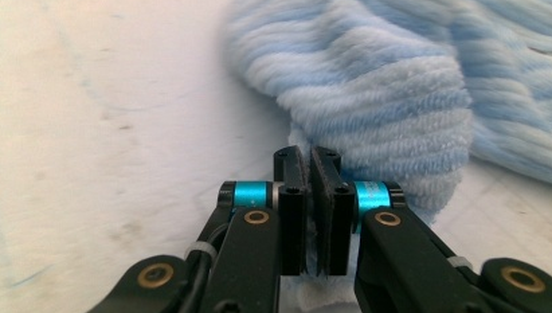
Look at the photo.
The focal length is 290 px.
Please tell me the depth of the spot at pixel (480, 121) as seen from the camera. [inches]
Maybe 5.7 inches.

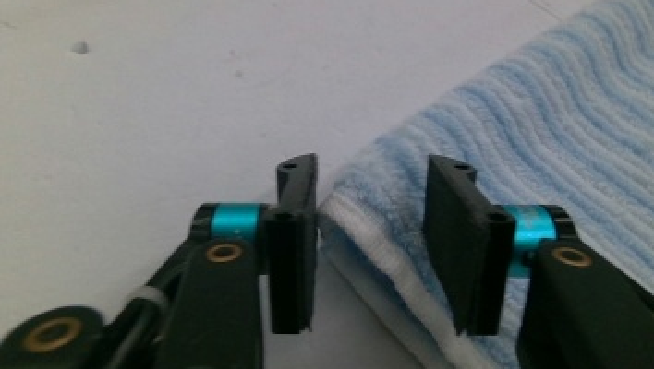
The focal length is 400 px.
Please tell me the depth of the spot at pixel (320, 96) as seen from the camera. [inches]
Maybe 5.7 inches.

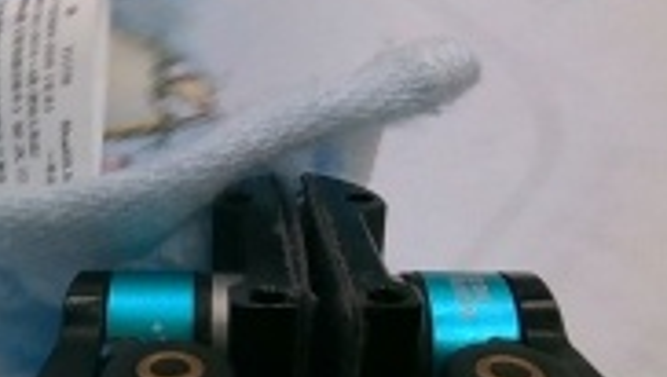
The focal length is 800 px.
Please tell me the depth of the spot at pixel (555, 192) as seen from the camera. [inches]
Maybe 6.6 inches.

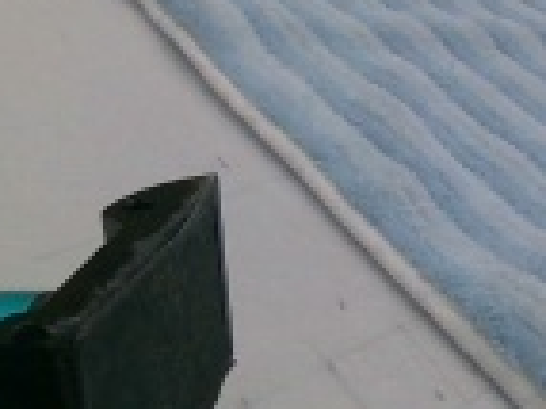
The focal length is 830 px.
Please tell me the depth of the spot at pixel (246, 330) as seen from the camera. [inches]
Maybe 7.3 inches.

